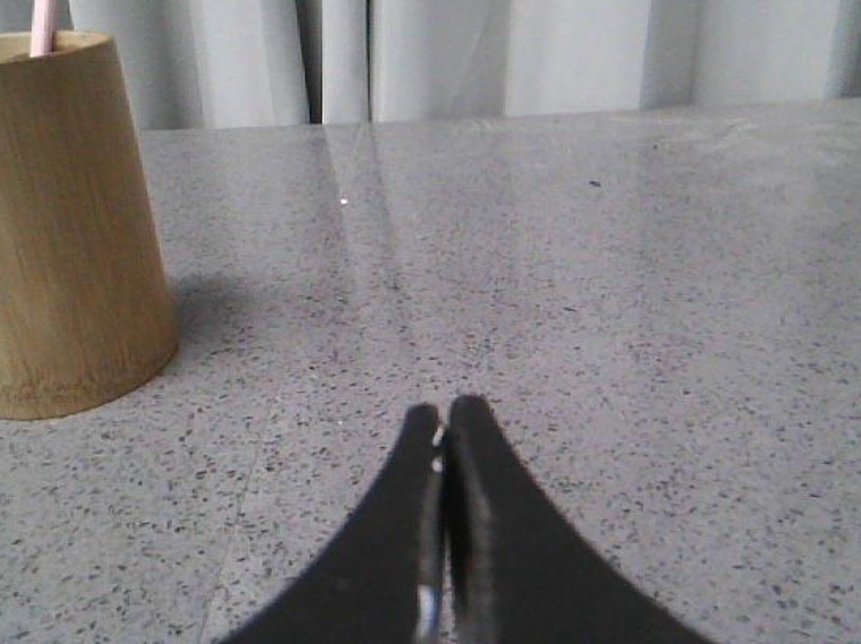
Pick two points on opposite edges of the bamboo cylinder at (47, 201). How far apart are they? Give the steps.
True span ≈ 12.6 cm
Opposite edges: (35, 59), (66, 412)
Span in the image = √((66 - 35)² + (412 - 59)²) = 354 px
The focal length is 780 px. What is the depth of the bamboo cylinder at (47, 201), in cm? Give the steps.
Distance from the camera = focal length × true span / span in the image = 780 × 12.6 / 354 = 27.8 cm
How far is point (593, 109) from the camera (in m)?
0.69
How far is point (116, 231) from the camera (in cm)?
27.9
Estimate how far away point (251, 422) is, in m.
0.28
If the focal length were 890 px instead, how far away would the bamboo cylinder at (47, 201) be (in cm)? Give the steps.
Distance from the camera = focal length × true span / span in the image = 890 × 12.6 / 354 = 31.7 cm
